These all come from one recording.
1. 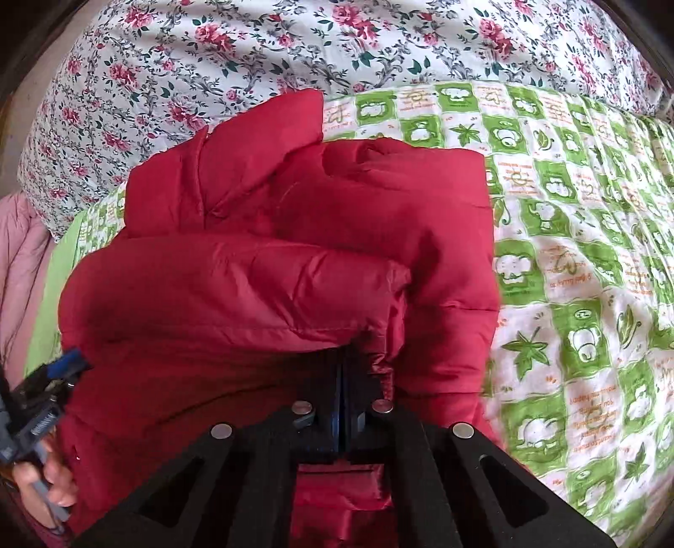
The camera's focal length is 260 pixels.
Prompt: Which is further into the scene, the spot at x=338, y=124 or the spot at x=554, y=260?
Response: spot at x=338, y=124

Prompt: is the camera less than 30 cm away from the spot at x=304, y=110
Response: Yep

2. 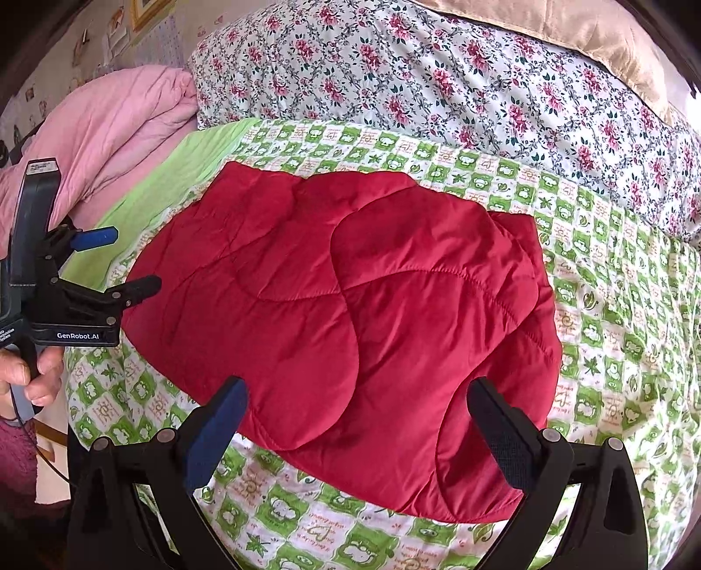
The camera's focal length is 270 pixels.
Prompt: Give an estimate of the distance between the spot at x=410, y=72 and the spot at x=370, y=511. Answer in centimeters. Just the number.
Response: 61.5

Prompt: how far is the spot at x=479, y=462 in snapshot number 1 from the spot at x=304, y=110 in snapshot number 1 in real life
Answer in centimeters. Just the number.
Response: 25.1

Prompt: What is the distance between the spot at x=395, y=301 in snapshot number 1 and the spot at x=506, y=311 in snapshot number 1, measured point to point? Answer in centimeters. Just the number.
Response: 7.0

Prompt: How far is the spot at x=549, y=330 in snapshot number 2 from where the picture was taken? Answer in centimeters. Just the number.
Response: 17.5

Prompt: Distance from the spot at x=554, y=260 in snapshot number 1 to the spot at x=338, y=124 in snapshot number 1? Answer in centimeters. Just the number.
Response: 21.9

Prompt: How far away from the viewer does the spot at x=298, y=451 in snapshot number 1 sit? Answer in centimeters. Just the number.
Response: 6.2

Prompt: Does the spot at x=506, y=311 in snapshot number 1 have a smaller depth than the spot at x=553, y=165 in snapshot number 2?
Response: Yep

